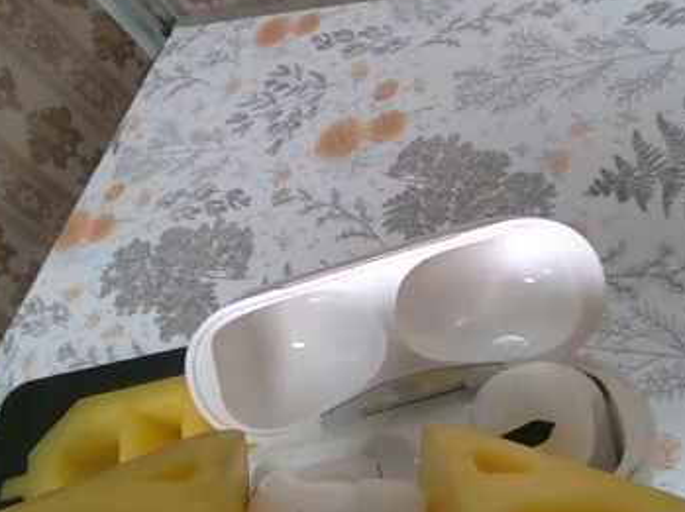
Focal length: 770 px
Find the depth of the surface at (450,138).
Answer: About 22 inches.
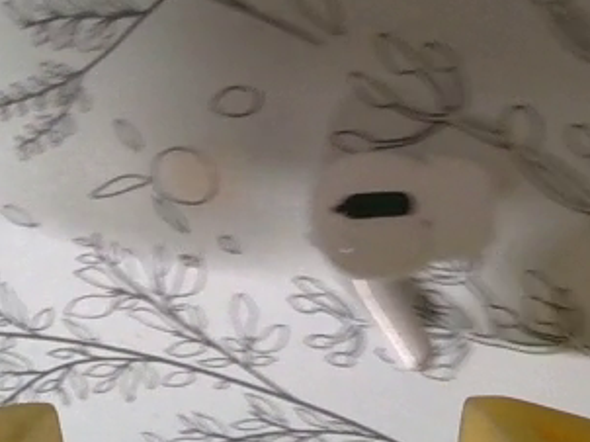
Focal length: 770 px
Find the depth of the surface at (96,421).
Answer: About 5 inches.
